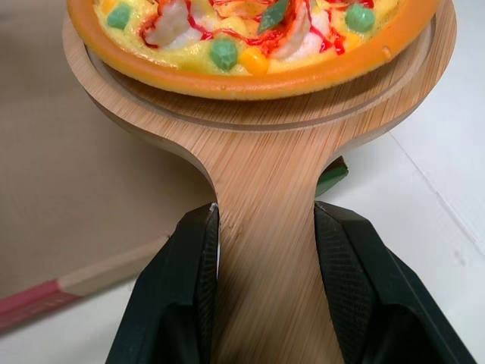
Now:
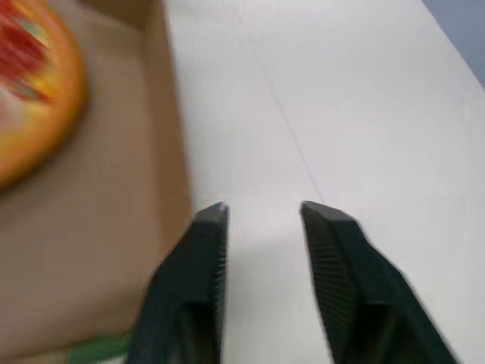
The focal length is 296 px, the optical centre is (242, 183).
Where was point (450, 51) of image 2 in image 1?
out of view
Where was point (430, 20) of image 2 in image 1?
out of view
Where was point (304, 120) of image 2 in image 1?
hidden
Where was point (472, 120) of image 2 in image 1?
out of view
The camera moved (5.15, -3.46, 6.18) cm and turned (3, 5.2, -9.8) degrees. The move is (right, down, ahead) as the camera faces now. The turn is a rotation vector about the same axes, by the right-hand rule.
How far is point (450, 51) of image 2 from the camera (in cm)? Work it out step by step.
In image 1: out of view, so can't triangulate
Estimated depth ≈ 45.1 cm
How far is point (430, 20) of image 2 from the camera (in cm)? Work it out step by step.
In image 1: out of view, so can't triangulate
Estimated depth ≈ 47.4 cm
